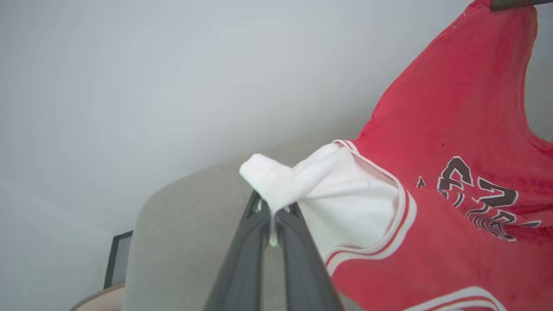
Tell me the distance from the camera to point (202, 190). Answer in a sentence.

The picture puts point (202, 190) at a depth of 403 mm.

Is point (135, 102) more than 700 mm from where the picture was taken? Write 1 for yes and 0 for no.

0

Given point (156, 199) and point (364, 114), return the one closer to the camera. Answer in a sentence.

Of point (156, 199) and point (364, 114), nearest the camera position is point (156, 199).

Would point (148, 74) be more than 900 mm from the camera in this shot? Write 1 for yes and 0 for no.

0

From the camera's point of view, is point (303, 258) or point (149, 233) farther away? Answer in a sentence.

Comparing point (303, 258) and point (149, 233), the more distant object is point (149, 233).

